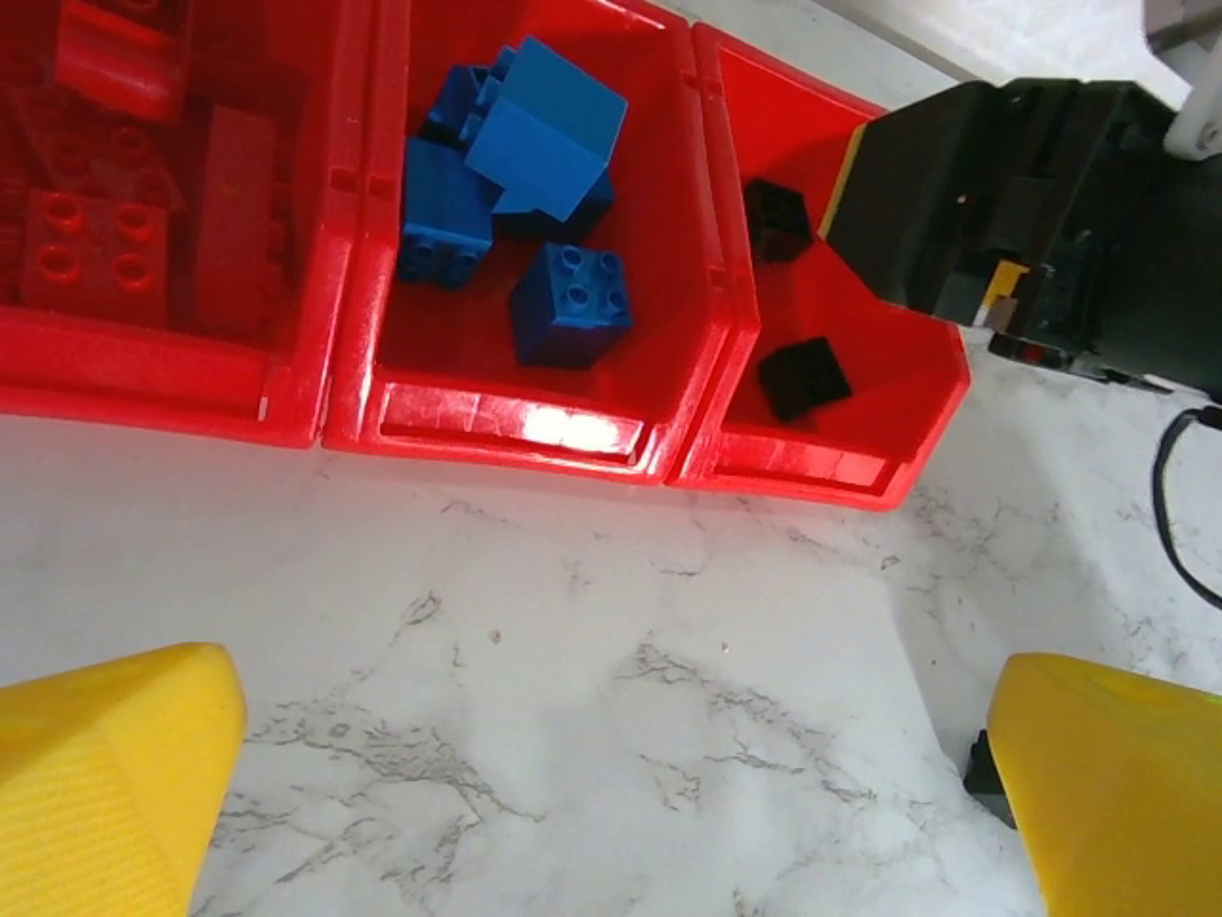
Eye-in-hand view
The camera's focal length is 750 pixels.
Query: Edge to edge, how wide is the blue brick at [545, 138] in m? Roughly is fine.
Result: 0.04 m
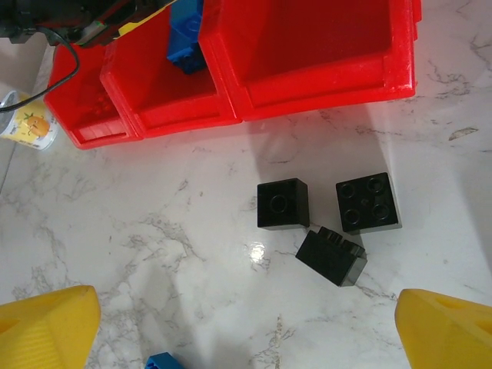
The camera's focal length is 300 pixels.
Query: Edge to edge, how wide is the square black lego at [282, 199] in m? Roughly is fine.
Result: 0.04 m
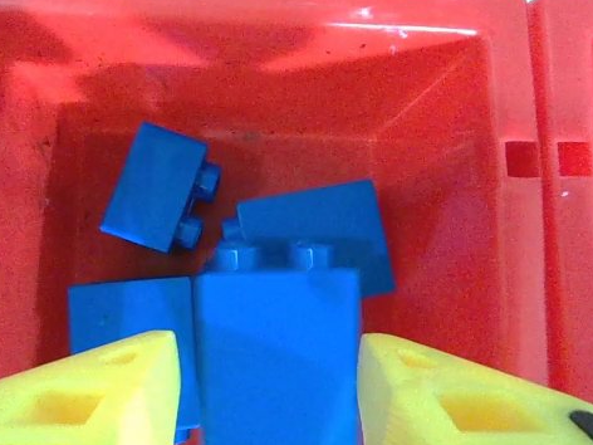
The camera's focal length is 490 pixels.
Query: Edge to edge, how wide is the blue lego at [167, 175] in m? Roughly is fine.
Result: 0.02 m
